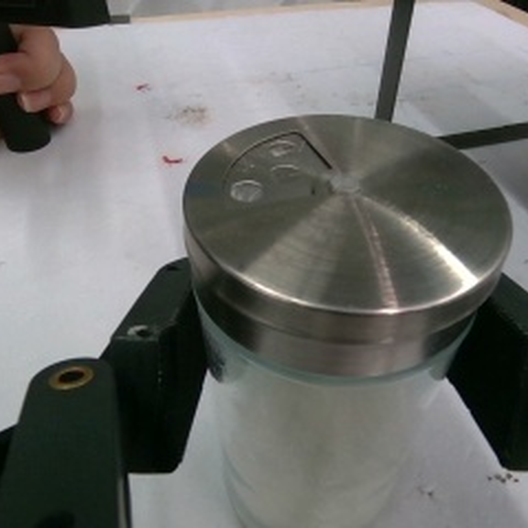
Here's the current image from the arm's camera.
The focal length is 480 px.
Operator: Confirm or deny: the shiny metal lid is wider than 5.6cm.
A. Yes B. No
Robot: B
